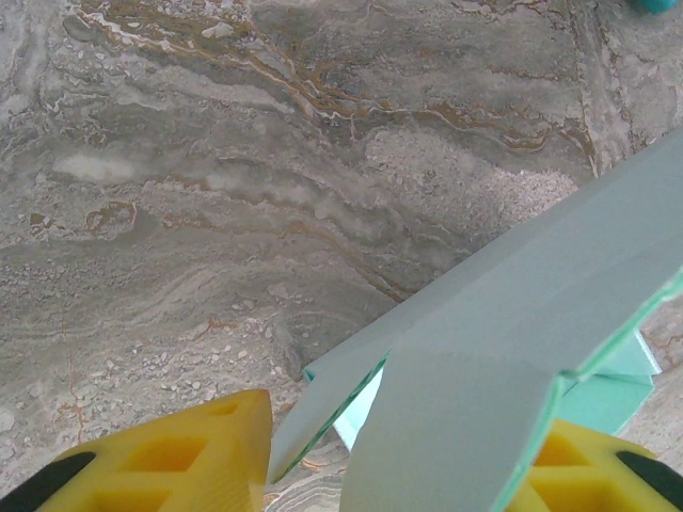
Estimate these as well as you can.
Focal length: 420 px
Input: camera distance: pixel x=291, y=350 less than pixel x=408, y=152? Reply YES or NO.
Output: YES.
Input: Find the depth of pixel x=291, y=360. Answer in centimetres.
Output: 20.7 cm.
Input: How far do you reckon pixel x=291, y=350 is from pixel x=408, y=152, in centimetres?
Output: 13.0 cm.
